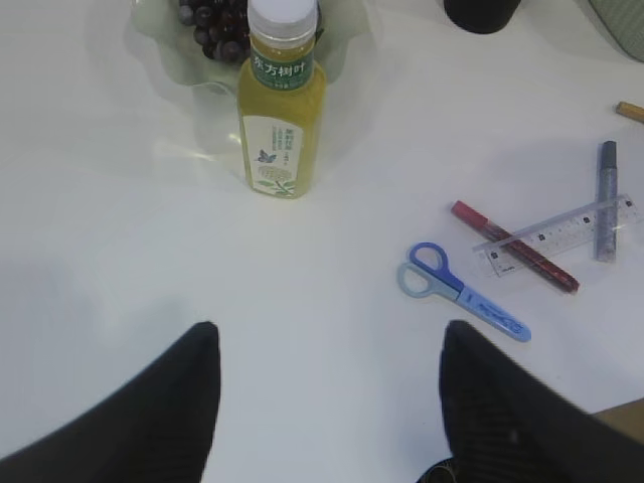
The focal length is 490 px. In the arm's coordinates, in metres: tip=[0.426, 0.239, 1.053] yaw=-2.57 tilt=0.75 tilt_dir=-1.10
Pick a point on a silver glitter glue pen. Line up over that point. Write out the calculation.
Silver glitter glue pen: at (607, 215)
Going straight down, the gripper lands at: (289, 401)
Error right in the image ≈ 0.291 m
Error up in the image ≈ 0.168 m
Image right, in the arm's axes = (cos(yaw), sin(yaw)) = (cos(-2.57), sin(-2.57)) = (-0.841, -0.541)
Image up, in the arm's axes = (-sin(yaw), cos(yaw)) = (0.541, -0.841)
Move = error right × image right + error up × image up = 0.291 × (-0.841, -0.541) + 0.168 × (0.541, -0.841) = (-0.154, -0.299) m
Target = tip + move = (0.426, 0.239) + (-0.154, -0.299) = (0.272, -0.060) m
Distance to move = √((-0.154)² + (-0.299)²) = 0.336 m
Already lined up (within 0.02 m)? 0.336 ≥ 0.02, so no
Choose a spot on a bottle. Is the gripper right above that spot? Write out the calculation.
Bottle: at (283, 83)
Going straight down, the gripper lands at: (289, 401)
Error right in the image ≈ -0.015 m
Error up in the image ≈ 0.187 m
Image right, in the arm's axes = (cos(yaw), sin(yaw)) = (cos(-2.57), sin(-2.57)) = (-0.841, -0.541)
Image up, in the arm's axes = (-sin(yaw), cos(yaw)) = (0.541, -0.841)
Move = error right × image right + error up × image up = -0.015 × (-0.841, -0.541) + 0.187 × (0.541, -0.841) = (0.114, -0.149) m
Target = tip + move = (0.426, 0.239) + (0.114, -0.149) = (0.540, 0.090) m
Distance to move = √(0.114² + (-0.149)²) = 0.188 m
Lined up (within 0.02 m)? 0.188 ≥ 0.02, so no
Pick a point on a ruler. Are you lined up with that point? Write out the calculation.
Ruler: at (569, 230)
Going straight down, the gripper lands at: (289, 401)
Error right in the image ≈ 0.253 m
Error up in the image ≈ 0.153 m
Image right, in the arm's axes = (cos(yaw), sin(yaw)) = (cos(-2.57), sin(-2.57)) = (-0.841, -0.541)
Image up, in the arm's axes = (-sin(yaw), cos(yaw)) = (0.541, -0.841)
Move = error right × image right + error up × image up = 0.253 × (-0.841, -0.541) + 0.153 × (0.541, -0.841) = (-0.130, -0.266) m
Target = tip + move = (0.426, 0.239) + (-0.130, -0.266) = (0.296, -0.027) m
Distance to move = √((-0.130)² + (-0.266)²) = 0.296 m
Lined up (within 0.02 m)? 0.296 ≥ 0.02, so no
